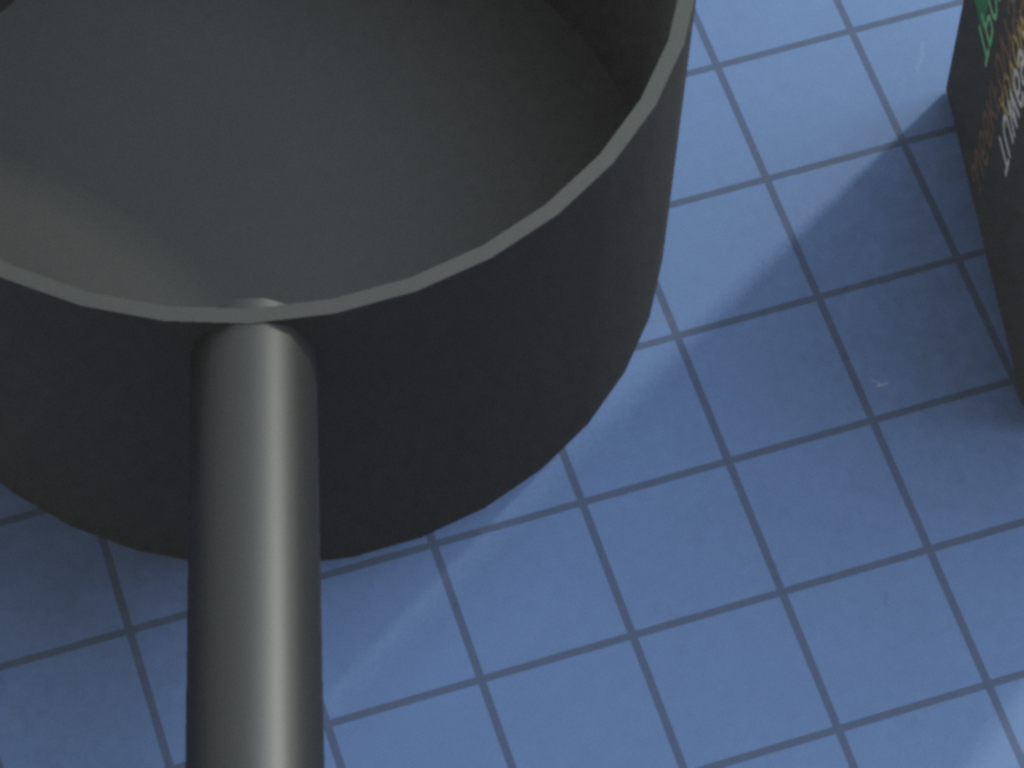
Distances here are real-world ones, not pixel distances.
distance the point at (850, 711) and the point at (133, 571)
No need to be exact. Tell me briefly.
6 inches
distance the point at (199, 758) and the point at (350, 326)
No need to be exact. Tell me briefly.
4 inches
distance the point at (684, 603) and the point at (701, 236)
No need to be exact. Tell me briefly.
3 inches
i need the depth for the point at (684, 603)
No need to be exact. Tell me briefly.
Its depth is about 26 inches.
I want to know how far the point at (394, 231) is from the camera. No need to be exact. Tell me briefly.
Somewhere near 27 inches.
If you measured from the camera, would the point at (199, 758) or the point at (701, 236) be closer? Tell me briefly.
The point at (199, 758) is the nearer one.
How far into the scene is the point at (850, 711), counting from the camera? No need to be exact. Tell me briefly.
25 inches from the camera.
